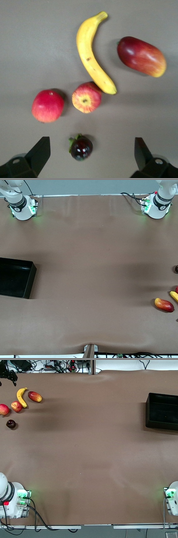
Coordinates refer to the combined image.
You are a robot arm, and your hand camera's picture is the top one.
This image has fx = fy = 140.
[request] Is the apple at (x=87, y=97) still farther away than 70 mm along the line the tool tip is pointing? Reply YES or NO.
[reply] YES
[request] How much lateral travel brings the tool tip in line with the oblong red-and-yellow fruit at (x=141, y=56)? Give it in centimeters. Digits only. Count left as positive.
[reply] -9.4
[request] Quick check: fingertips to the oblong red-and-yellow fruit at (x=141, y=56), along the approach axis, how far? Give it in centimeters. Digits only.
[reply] 14.5
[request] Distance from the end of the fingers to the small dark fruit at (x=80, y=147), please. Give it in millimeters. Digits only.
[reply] 228
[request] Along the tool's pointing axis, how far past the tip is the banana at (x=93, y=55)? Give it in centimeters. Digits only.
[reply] 17.8
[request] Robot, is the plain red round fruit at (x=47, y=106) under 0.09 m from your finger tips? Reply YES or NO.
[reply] NO
